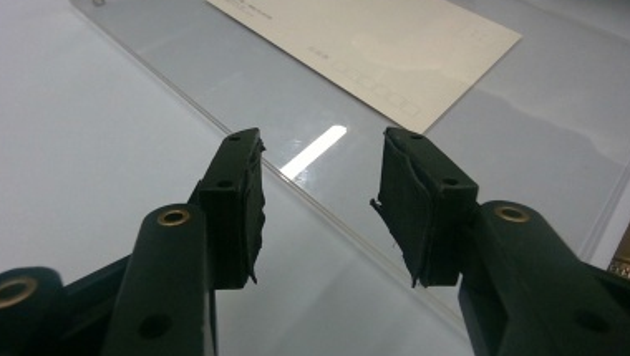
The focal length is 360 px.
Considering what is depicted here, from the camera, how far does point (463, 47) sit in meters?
0.244

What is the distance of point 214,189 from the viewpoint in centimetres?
7.8

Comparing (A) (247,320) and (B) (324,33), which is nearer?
(A) (247,320)

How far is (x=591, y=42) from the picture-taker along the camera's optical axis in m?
0.260

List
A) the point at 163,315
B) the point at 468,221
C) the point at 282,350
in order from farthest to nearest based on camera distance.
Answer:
the point at 282,350, the point at 468,221, the point at 163,315

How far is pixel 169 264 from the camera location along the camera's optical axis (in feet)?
0.204

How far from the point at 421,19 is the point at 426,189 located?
0.219 meters

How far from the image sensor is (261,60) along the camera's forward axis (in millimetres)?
221

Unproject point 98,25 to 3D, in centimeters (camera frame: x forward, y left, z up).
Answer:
(23.0, 14.4, 10.1)

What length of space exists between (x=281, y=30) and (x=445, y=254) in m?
0.201

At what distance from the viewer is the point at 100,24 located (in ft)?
0.761

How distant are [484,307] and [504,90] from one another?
7.38 inches

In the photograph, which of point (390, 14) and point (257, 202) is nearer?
point (257, 202)

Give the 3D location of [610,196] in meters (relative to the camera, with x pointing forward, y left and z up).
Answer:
(0.181, -0.145, -0.009)

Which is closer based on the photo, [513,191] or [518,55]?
[513,191]

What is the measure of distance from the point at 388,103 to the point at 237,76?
0.090m

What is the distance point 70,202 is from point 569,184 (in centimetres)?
23.7

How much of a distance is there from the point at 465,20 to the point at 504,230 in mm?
240

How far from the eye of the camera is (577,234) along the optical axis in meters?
0.166

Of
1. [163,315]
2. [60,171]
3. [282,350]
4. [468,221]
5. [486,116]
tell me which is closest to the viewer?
[163,315]

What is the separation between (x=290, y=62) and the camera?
0.223 metres

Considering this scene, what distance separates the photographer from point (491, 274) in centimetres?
6.8

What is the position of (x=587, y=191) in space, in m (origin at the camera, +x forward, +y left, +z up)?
(0.182, -0.134, -0.006)
